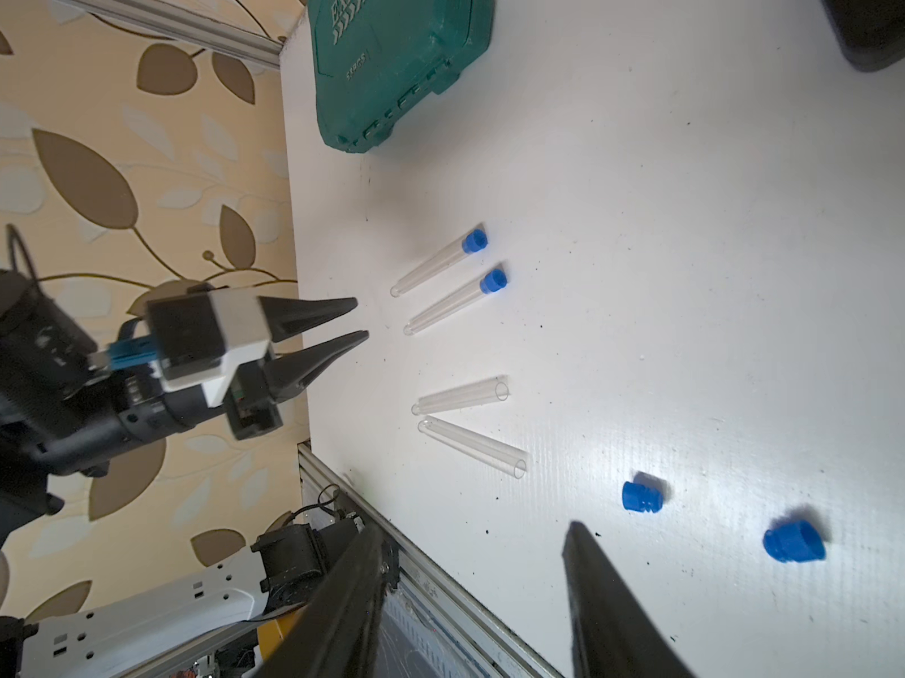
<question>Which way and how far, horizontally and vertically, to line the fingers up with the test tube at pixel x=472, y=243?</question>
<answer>right: 0.4 centimetres, then up: 0.7 centimetres</answer>
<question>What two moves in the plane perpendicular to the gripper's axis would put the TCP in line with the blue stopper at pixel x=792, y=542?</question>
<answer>right: 15.5 centimetres, then down: 7.7 centimetres</answer>
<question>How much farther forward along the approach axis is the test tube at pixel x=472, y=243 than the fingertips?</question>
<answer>25.6 centimetres</answer>
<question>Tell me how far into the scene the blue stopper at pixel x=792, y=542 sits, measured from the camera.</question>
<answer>18.1 centimetres</answer>
